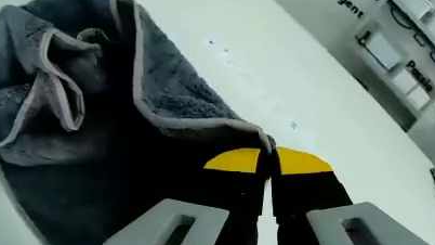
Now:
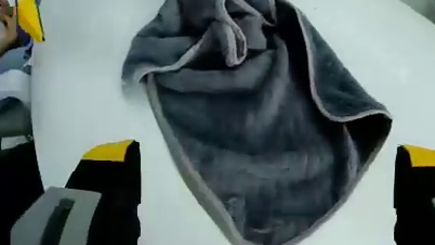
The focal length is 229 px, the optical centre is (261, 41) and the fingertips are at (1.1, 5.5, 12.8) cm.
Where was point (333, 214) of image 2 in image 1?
out of view
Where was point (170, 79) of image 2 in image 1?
[11, 153]
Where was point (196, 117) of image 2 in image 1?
[47, 200]
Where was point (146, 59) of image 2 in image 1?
out of view
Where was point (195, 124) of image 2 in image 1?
[47, 209]
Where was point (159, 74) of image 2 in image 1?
out of view
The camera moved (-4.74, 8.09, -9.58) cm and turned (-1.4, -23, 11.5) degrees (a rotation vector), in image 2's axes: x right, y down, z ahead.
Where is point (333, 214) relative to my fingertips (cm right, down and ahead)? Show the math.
Same point in image 1: out of view, so can't triangulate
Depth by eye ≈ 17.3 cm
Right of the camera ≈ 7.2 cm
Down from the camera ≈ 17.3 cm
Offset = (right, down, depth) - fingertips = (7.2, 17.3, 17.3) - (1.1, 5.5, 12.8) = (6.1, 11.8, 4.5) cm
Between the fingers? no
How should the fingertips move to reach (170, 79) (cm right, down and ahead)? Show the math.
Same point in image 1: (11, 153)
Lens distortion: too large to triangulate
Depth by eye ≈ 24.9 cm
Right of the camera ≈ -10.6 cm
Down from the camera ≈ 4.4 cm
Offset = (right, down, depth) - fingertips = (-10.6, 4.4, 24.9) - (1.1, 5.5, 12.8) = (-11.7, -1.1, 12.1) cm
Between the fingers? no
